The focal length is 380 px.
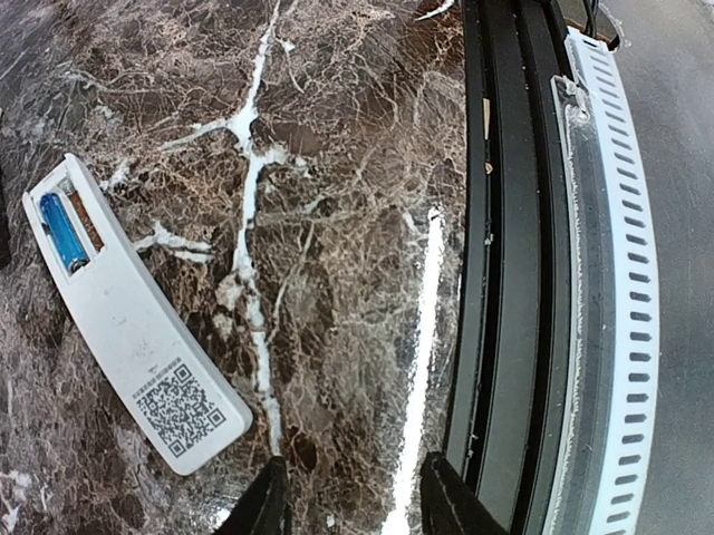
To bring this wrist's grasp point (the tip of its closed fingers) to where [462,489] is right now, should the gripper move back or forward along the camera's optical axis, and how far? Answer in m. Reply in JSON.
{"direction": "back", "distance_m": 0.022}

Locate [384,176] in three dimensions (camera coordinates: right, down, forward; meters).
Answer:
(0.017, -0.042, 0.172)

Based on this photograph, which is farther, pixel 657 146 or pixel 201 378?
pixel 657 146

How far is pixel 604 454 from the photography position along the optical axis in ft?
0.468

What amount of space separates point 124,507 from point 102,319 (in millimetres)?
85

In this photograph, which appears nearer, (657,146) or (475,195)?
(475,195)

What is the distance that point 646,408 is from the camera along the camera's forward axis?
0.150 meters

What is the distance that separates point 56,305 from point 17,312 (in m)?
0.028

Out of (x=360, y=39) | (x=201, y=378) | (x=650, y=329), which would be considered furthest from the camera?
(x=360, y=39)

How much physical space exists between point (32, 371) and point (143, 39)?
0.199 metres

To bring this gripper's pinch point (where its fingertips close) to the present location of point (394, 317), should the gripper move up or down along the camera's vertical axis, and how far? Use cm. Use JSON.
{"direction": "up", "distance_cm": 3.4}

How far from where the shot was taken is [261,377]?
0.146 meters

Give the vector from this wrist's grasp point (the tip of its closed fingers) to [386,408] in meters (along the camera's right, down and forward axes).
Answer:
(0.013, 0.002, 0.054)

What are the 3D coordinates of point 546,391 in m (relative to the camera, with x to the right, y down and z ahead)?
(0.091, 0.056, 0.153)

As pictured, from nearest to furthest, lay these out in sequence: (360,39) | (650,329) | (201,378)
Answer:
(201,378)
(650,329)
(360,39)

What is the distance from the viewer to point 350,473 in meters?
0.139

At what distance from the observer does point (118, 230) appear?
0.454ft

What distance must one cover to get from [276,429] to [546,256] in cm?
14.5

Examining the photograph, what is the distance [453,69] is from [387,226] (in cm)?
10.8

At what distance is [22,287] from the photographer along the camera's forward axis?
144 mm

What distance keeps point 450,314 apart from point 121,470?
0.523ft

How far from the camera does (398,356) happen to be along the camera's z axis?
152 millimetres

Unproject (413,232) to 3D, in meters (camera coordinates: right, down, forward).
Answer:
(0.029, -0.016, 0.166)

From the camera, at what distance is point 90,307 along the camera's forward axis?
4.95 inches

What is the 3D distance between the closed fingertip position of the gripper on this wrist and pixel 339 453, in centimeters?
5.2

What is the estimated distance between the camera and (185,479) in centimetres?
13.2

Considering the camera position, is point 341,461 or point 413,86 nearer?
point 341,461
